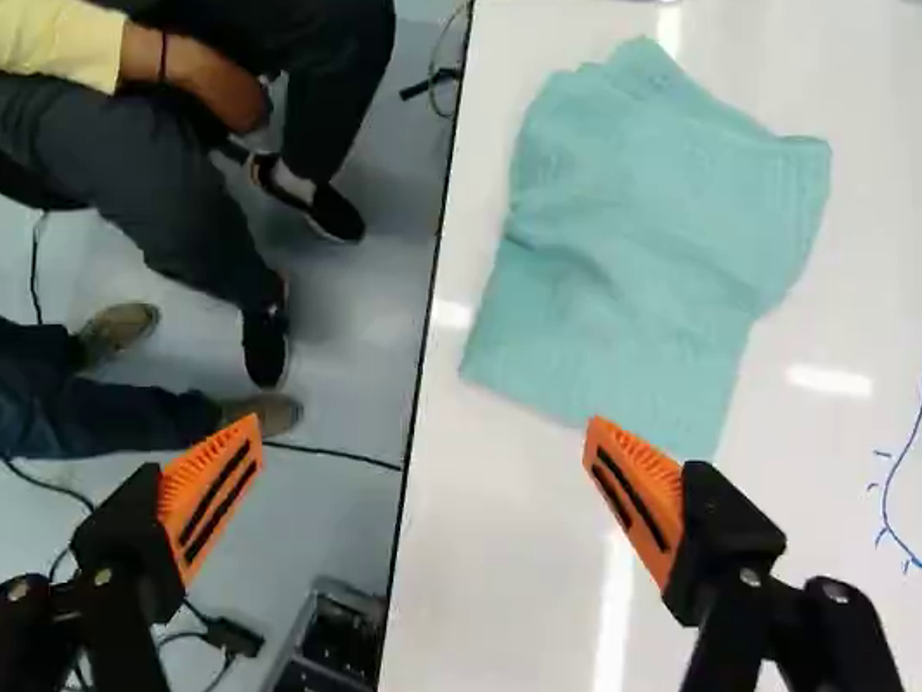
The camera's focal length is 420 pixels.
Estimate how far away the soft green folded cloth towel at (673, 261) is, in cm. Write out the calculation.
Real size ≈ 17.4 cm
Edges: (509, 187), (773, 306)
Size in pixels = √((773 - 509)² + (306 - 187)²) = 290 px
Distance = focal length · real size / size in pixels = 420 · 17.4 / 290 = 25.2 cm
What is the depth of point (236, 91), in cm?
53.9
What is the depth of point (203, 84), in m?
0.509
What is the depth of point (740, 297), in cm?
24.4
